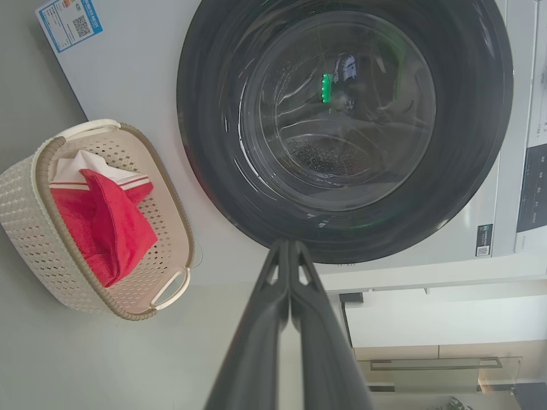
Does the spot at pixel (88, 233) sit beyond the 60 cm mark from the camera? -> No
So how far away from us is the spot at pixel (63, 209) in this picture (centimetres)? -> 37.2 cm
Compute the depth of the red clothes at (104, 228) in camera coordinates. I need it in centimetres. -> 38.8 cm
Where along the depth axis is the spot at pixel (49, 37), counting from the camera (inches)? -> 17.1 in
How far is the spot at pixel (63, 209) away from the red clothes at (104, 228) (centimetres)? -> 5.5 cm
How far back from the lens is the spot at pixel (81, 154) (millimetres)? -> 400 mm
